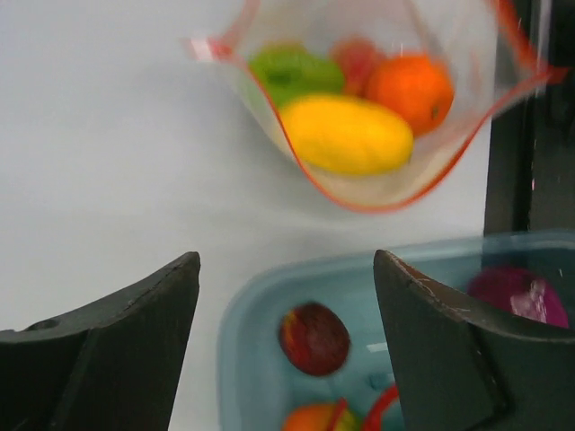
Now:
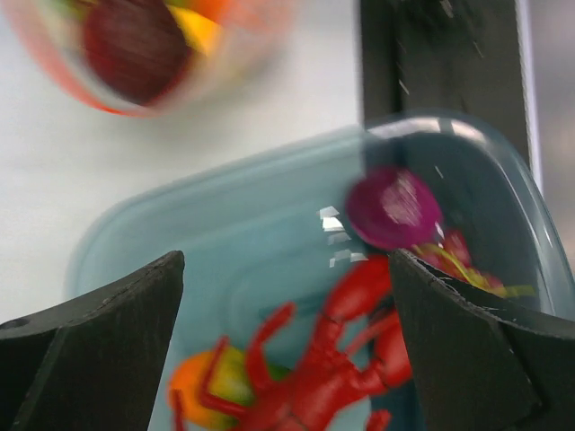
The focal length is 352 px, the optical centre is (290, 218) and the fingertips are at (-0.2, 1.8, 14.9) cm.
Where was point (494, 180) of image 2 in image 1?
out of view
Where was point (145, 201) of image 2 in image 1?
[287, 271]
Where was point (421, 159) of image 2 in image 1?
[544, 262]
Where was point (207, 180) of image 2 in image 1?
[340, 261]
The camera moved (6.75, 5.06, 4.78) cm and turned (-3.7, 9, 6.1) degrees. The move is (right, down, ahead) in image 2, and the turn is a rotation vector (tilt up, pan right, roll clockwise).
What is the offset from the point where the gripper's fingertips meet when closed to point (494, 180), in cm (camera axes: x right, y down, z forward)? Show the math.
Same point in image 1: out of view, so can't triangulate
Depth by eye: about 27.1 cm
Right of the camera: about 15.9 cm
Down from the camera: about -3.0 cm
From the fingertips = (right, down, depth) - fingertips = (15.9, -3.0, 27.1) - (-0.2, 1.8, 14.9) = (16.1, -4.8, 12.2) cm
Between the fingers? no
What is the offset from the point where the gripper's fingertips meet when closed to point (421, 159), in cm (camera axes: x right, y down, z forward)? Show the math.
Same point in image 1: (544, 262)
Lens distortion: small
Without the rotation = (544, 262) rotated by (3.7, -9, -6.1) degrees = (469, 214)
Parallax in y = 214 - 159 = 55 px
Pixels from centre = 214 - 218 = -4 px
Depth = (focal length * move down - pixels from centre * move ahead) / parallax = (352 * 5.06 - (-4) * 4.78) / 55 = (1781.12 - (-19.12)) / 55 = 1800.24 / 55 = 32.7 cm
Right of the camera = (x - centre x) * depth / focal length = (421 - 290) * 32.7 / 352 = 12.2 cm
Down from the camera = (y - centre y) * depth / focal length = (159 - 218) * 32.7 / 352 = -5.5 cm
From the fingertips = (right, down, depth) - fingertips = (12.2, -5.5, 32.7) - (-0.2, 1.8, 14.9) = (12.4, -7.3, 17.8) cm
Between the fingers? no
